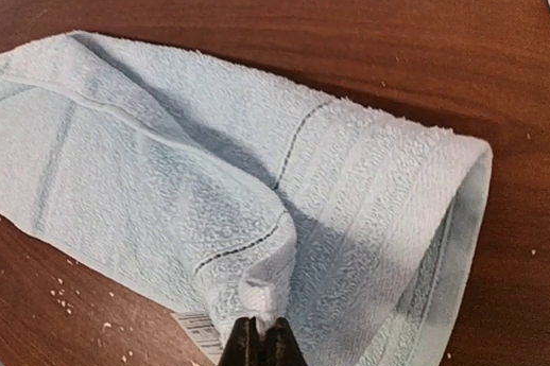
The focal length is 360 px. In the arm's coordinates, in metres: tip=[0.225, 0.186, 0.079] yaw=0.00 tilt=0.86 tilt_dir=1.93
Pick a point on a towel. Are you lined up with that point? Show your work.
Towel: pixel (231, 190)
Where the gripper would land if it went straight down: (262, 332)
Error right in the picture ≈ -0.038 m
Error up in the picture ≈ 0.059 m
Picture right, in the arm's axes = (cos(yaw), sin(yaw)) = (cos(0.00), sin(0.00)) = (1.000, 0.000)
Picture up, in the arm's axes = (-sin(yaw), cos(yaw)) = (0.000, 1.000)
Move = error right × picture right + error up × picture up = -0.038 × (1.000, 0.000) + 0.059 × (0.000, 1.000) = (-0.038, 0.059) m
Target = tip + move = (0.225, 0.186) + (-0.038, 0.059) = (0.187, 0.245) m
Distance to move = √((-0.038)² + 0.059²) = 0.070 m
Lined up (within 0.02 m)? 0.070 ≥ 0.02, so no
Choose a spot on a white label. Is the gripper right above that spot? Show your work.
White label: pixel (195, 323)
Where the gripper would land if it went straight down: (262, 332)
Error right in the picture ≈ -0.063 m
Error up in the picture ≈ -0.008 m (measured in the arm's xy plane; from this camera angle, the point appears above the landing spot)
Picture right, in the arm's axes = (cos(yaw), sin(yaw)) = (cos(0.00), sin(0.00)) = (1.000, 0.000)
Picture up, in the arm's axes = (-sin(yaw), cos(yaw)) = (0.000, 1.000)
Move = error right × picture right + error up × picture up = -0.063 × (1.000, 0.000) + (-0.008) × (0.000, 1.000) = (-0.063, -0.008) m
Target = tip + move = (0.225, 0.186) + (-0.063, -0.008) = (0.162, 0.178) m
Distance to move = √((-0.063)² + (-0.008)²) = 0.064 m
Lined up (within 0.02 m)? 0.064 ≥ 0.02, so no
